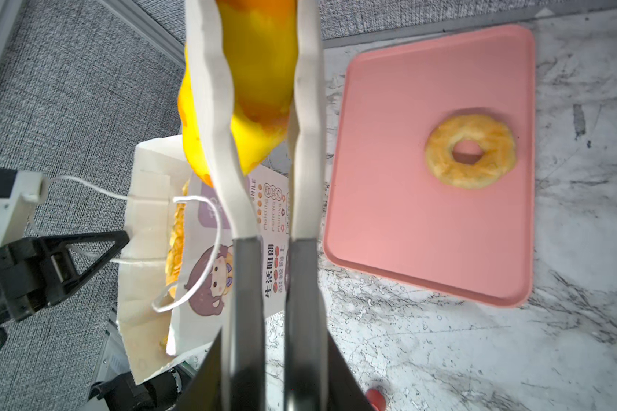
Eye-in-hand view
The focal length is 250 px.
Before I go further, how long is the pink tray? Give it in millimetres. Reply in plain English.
A ruler laid along the pink tray would read about 381 millimetres.

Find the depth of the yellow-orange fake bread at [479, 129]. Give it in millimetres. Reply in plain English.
The depth of the yellow-orange fake bread at [479, 129] is 346 millimetres.

